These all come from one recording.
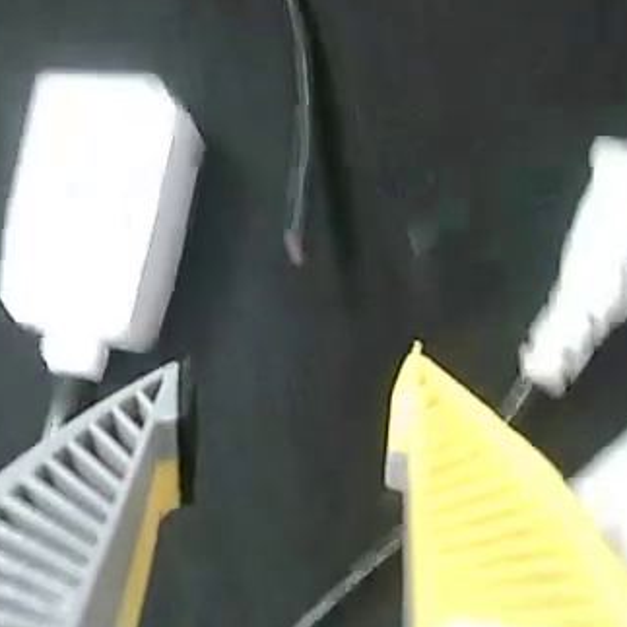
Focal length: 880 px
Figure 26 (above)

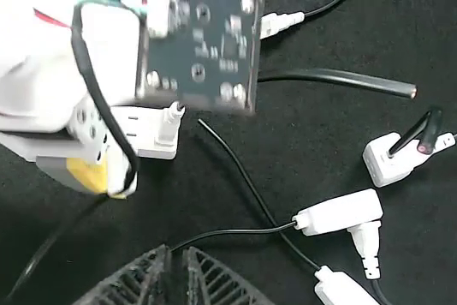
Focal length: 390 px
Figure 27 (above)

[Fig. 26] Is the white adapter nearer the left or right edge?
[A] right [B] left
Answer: B
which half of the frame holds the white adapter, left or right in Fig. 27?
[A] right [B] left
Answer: A
